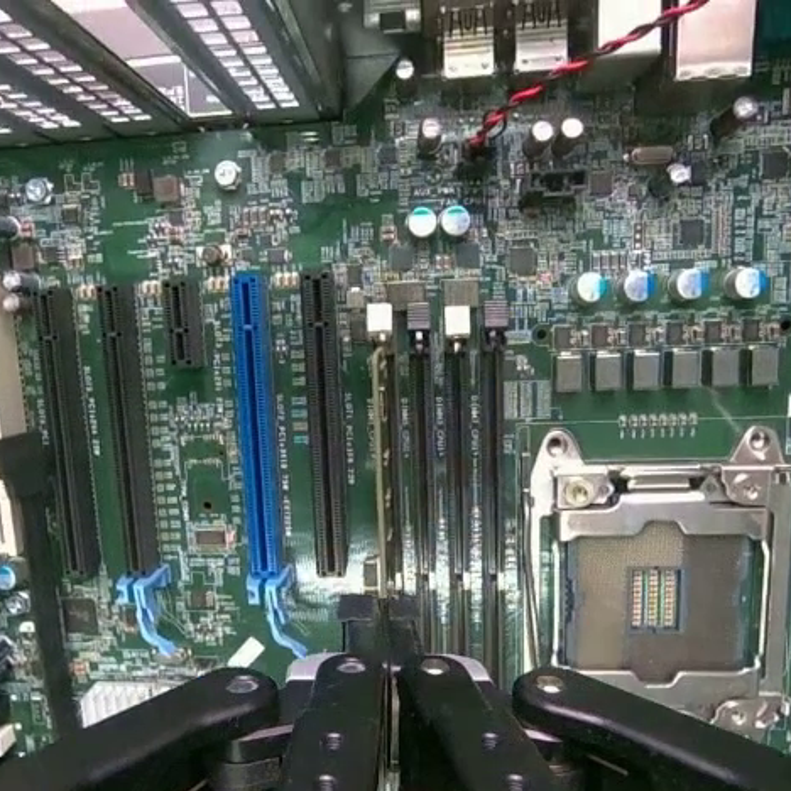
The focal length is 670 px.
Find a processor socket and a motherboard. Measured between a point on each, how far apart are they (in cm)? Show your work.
Processor socket: at (668, 556), depth ≈ 19.7 cm
Motherboard: at (502, 387), depth ≈ 19.2 cm
Difference across the image ≈ 7.1 cm
Depth difference = 19.7 - 19.2 = 0.5 cm
Straight-line distance = √(difference across the image² + depth difference²) = √(7.1² + 0.5²) = 7.1 cm
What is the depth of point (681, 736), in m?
0.09
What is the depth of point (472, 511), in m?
0.20
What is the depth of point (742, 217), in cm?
18.3
